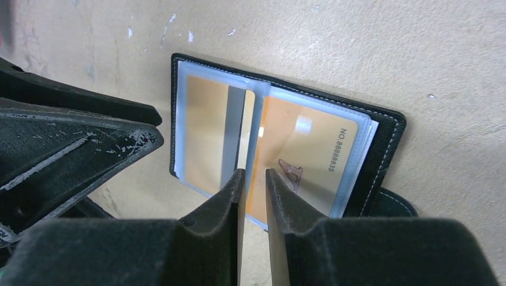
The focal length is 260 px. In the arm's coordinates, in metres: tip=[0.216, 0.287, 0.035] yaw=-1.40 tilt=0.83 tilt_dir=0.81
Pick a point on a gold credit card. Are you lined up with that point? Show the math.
Gold credit card: at (306, 136)
Going straight down, the gripper lands at: (268, 166)
Gap right in the picture ≈ 0.024 m
Gap up in the picture ≈ 0.022 m
Picture right, in the arm's axes = (cos(yaw), sin(yaw)) = (cos(-1.40), sin(-1.40)) = (0.170, -0.985)
Picture up, in the arm's axes = (-sin(yaw), cos(yaw)) = (0.985, 0.170)
Move = gap right · picture right + gap up · picture up = 0.024 · (0.170, -0.985) + 0.022 · (0.985, 0.170) = (0.026, -0.020) m
Goal = tip + move = (0.216, 0.287) + (0.026, -0.020) = (0.242, 0.267) m
Length of the move = √(0.026² + (-0.020)²) = 0.033 m
Lined up (within 0.02 m)? 0.033 ≥ 0.02, so no
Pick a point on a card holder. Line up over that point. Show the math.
Card holder: at (244, 113)
Going straight down, the gripper lands at: (268, 166)
Gap right in the picture ≈ -0.016 m
Gap up in the picture ≈ 0.032 m
Picture right, in the arm's axes = (cos(yaw), sin(yaw)) = (cos(-1.40), sin(-1.40)) = (0.170, -0.985)
Picture up, in the arm's axes = (-sin(yaw), cos(yaw)) = (0.985, 0.170)
Move = gap right · picture right + gap up · picture up = -0.016 · (0.170, -0.985) + 0.032 · (0.985, 0.170) = (0.029, 0.021) m
Goal = tip + move = (0.216, 0.287) + (0.029, 0.021) = (0.245, 0.308) m
Length of the move = √(0.029² + 0.021²) = 0.036 m
Lined up before moving (within 0.02 m)? 0.036 ≥ 0.02, so no
